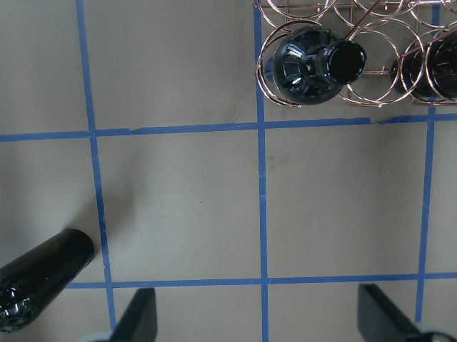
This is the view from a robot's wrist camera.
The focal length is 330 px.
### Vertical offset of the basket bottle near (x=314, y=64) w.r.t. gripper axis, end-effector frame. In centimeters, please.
13.1 centimetres up.

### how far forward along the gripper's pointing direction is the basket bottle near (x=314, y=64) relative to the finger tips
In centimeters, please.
10.5 centimetres.

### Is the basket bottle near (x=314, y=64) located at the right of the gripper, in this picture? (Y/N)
Y.

